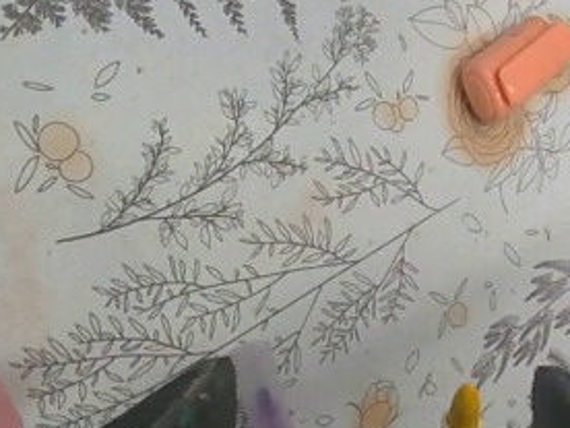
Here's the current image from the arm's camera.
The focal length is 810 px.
From this vantage point, how far off is the point at (244, 338)? Report lengths in millimetres. A rough figure will do. Just the number.
243
From this vantage point, how far off is the point at (79, 73)? Report lengths in millimetres. A rough figure will do. Just the number.
217
From this vantage point, how far off is the orange cap seen at (517, 67)? Report lengths in millimetres. A rough figure will do. Just the number.
276
From this vantage point, how far off is the point at (383, 46)? Report lengths in millimetres. A rough figure will do. Just the number.
267
